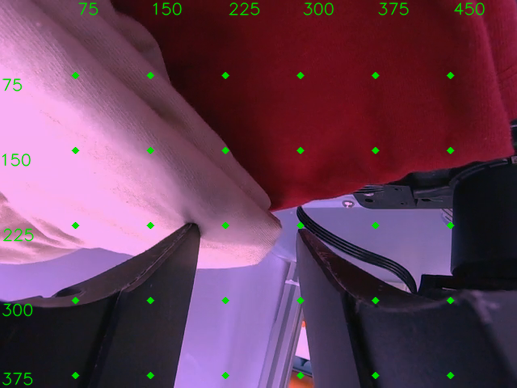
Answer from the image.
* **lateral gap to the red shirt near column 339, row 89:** right 32 mm
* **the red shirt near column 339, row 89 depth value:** 105 mm
